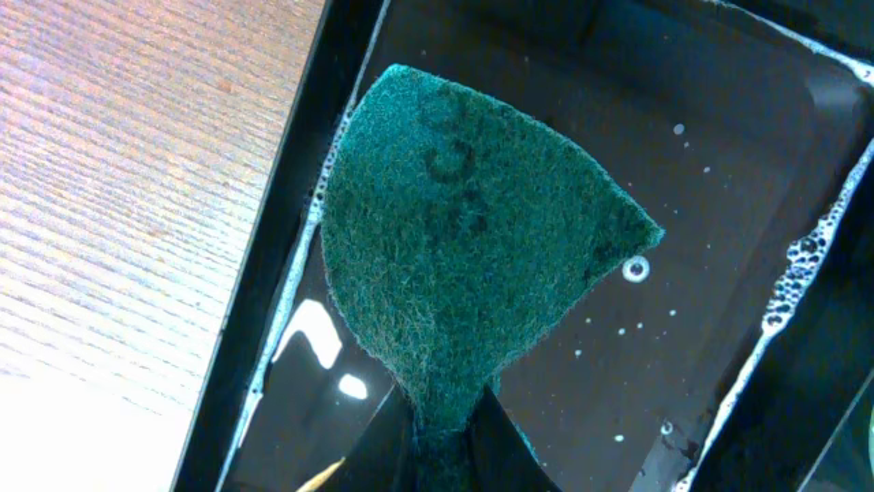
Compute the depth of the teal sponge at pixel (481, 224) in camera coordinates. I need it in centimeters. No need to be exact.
~8 centimeters.
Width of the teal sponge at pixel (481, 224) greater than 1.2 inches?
Yes.
